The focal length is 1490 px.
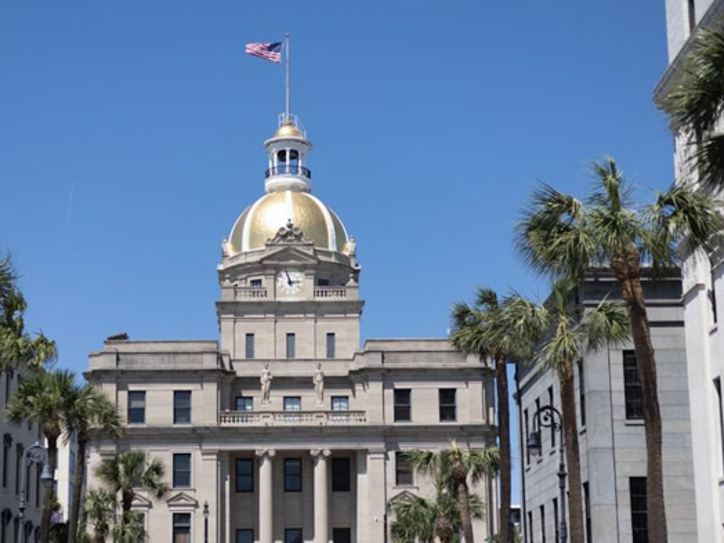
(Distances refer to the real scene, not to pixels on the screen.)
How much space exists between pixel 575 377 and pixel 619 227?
77.6 feet

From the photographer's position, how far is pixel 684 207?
32319mm

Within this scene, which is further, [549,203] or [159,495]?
[159,495]

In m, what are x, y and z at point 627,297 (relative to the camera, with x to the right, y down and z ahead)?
(5.78, 0.57, 32.46)

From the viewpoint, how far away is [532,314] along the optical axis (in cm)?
4592

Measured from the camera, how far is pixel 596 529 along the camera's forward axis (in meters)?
52.1

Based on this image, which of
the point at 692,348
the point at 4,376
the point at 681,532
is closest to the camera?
the point at 692,348

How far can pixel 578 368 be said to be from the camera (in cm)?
5515

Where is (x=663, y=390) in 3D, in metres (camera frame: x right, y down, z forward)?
(10.52, 4.14, 52.09)

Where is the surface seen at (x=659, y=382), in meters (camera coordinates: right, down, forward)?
(10.39, 3.86, 52.12)

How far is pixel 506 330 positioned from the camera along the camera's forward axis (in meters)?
47.9

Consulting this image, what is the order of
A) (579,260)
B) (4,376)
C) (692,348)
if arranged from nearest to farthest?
(579,260)
(692,348)
(4,376)

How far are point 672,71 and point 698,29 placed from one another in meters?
4.60

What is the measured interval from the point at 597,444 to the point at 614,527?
2917 mm

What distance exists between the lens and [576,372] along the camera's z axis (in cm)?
5549

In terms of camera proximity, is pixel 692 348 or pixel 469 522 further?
pixel 469 522

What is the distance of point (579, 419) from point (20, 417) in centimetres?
2136

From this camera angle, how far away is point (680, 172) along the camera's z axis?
4232cm

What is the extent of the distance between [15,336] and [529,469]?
25.5m

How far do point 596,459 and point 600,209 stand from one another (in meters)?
20.9

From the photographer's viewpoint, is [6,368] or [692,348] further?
[6,368]

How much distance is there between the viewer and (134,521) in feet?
239

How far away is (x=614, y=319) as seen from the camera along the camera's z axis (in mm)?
40693
